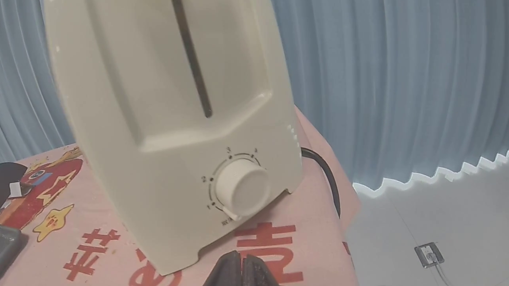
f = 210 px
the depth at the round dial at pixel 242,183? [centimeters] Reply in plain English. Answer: From where the picture was taken, the round dial at pixel 242,183 is about 9.8 cm away.
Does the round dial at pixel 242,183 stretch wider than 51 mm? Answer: no
